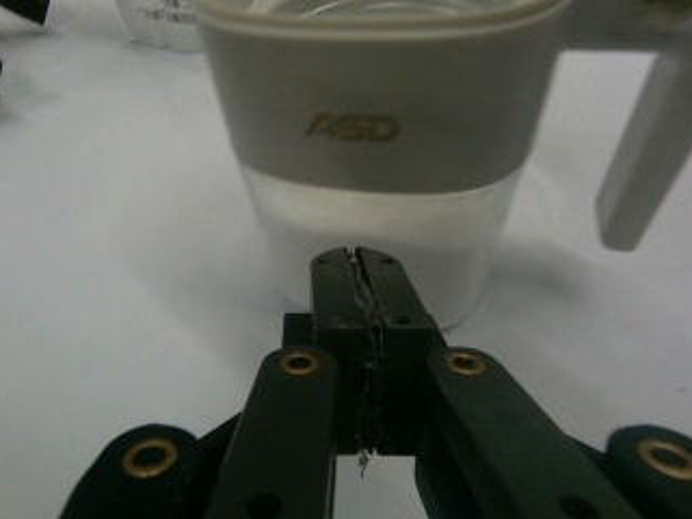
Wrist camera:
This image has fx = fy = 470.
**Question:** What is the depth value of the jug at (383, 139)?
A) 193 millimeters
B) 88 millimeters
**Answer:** B)

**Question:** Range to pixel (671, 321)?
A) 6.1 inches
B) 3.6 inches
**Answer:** A)

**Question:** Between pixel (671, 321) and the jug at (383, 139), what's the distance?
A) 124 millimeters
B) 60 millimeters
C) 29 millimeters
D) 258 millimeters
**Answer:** A)

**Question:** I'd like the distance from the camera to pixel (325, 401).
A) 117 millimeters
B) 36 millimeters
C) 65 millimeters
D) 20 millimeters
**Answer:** C)

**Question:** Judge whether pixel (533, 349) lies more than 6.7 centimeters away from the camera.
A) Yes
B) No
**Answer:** A)

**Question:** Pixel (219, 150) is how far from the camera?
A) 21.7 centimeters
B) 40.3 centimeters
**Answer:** A)

